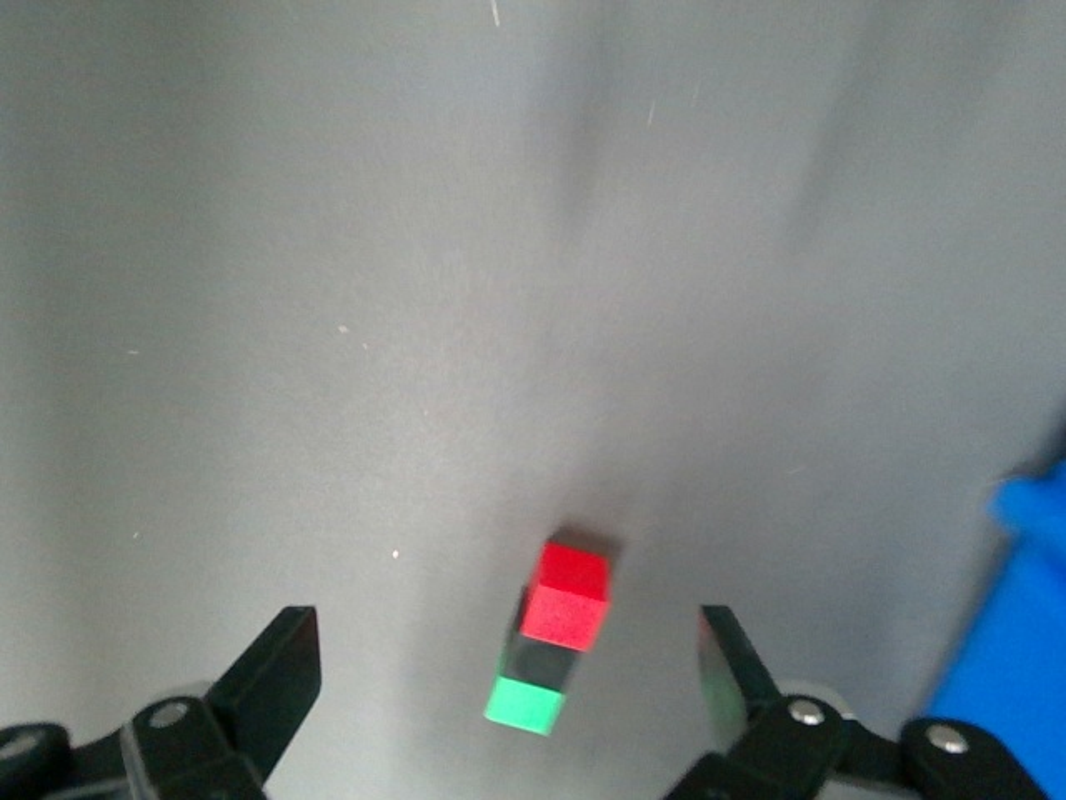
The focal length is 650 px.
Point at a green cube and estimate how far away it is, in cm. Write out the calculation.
Pixel: (527, 707)
Edge pixels: (490, 697), (556, 715)
Span in the image = √((556 − 490)² + (715 − 697)²) = 68 px
Actual span ≈ 3.7 cm
Depth = focal length × actual span / span in the image = 650 × 3.7 / 68 = 35.4 cm
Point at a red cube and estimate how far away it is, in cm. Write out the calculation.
Pixel: (568, 600)
Edge pixels: (555, 644), (580, 551)
Span in the image = √((580 − 555)² + (644 − 551)²) = 96 px
Actual span ≈ 4.8 cm
Depth = focal length × actual span / span in the image = 650 × 4.8 / 96 = 32.5 cm
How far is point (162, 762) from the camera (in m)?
0.09
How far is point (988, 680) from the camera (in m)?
0.32
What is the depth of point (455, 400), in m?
0.31
